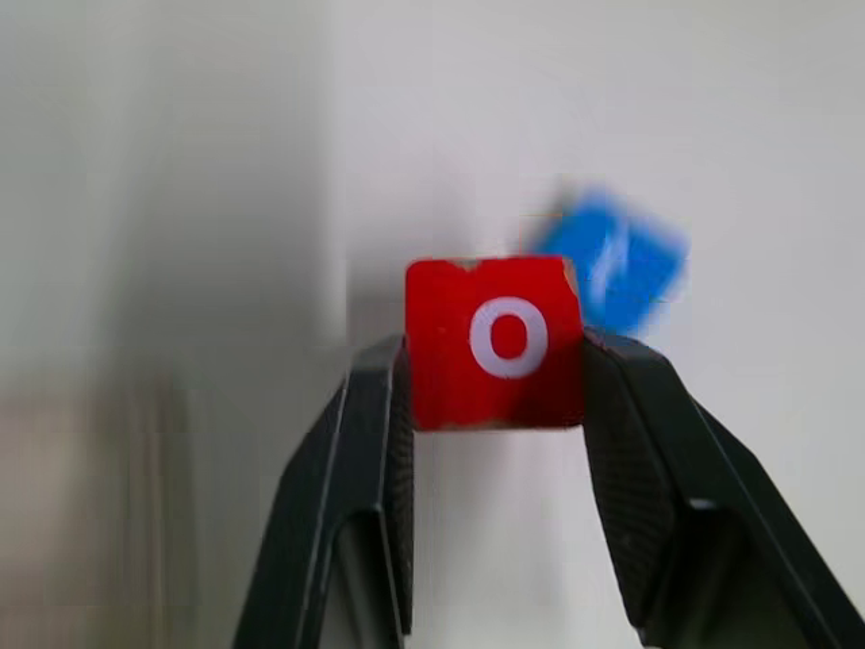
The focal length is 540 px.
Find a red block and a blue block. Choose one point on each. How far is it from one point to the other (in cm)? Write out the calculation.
Red block: pixel (493, 327), depth ≈ 9.7 cm
Blue block: pixel (626, 257), depth ≈ 14.2 cm
Gap in the image plane ≈ 4.5 cm
Depth gap = 14.2 - 9.7 = 4.5 cm
Distance = √(gap in the image plane² + depth gap²) = √(4.5² + 4.5²) = 6.4 cm
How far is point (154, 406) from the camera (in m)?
0.130
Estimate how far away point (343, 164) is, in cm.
16.1
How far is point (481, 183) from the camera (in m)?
0.161
